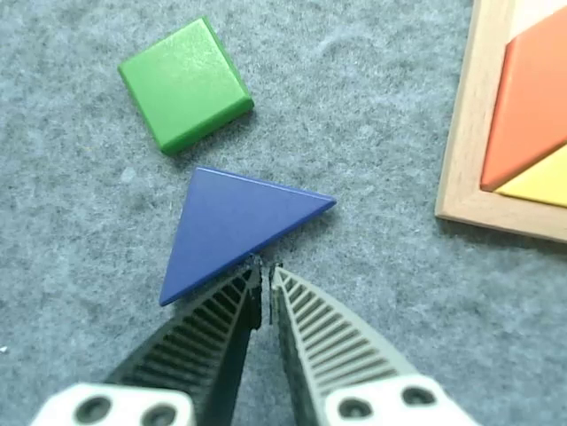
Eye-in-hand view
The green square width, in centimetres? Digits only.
3.5

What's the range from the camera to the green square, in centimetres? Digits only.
13.4

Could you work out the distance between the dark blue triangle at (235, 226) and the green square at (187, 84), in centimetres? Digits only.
5.1

